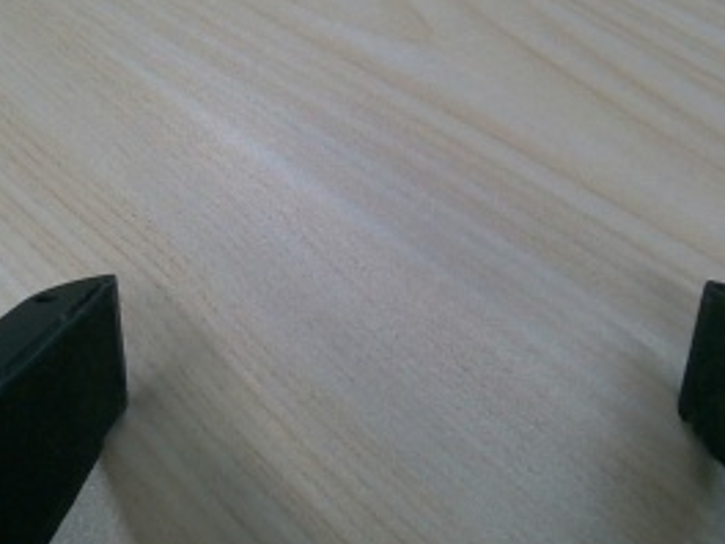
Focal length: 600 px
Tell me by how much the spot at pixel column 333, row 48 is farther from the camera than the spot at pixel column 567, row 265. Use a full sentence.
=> Relative to the spot at pixel column 567, row 265, the spot at pixel column 333, row 48 is further back by 2.2cm.
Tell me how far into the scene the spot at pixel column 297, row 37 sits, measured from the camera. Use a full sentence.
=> The estimated depth of the spot at pixel column 297, row 37 from the camera is 13.4cm.
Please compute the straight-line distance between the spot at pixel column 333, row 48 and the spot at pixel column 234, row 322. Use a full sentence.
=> Going straight from the spot at pixel column 333, row 48 to the spot at pixel column 234, row 322 covers 6.8cm.
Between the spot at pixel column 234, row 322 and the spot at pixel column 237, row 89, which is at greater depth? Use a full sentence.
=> Ranking the spot at pixel column 234, row 322 and the spot at pixel column 237, row 89 by depth, the farther comes out as the spot at pixel column 237, row 89.
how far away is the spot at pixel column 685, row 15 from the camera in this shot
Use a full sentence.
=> The distance from the camera to the spot at pixel column 685, row 15 is 14.1cm.
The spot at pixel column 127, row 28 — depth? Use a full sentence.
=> The depth at the spot at pixel column 127, row 28 is 13.4cm.
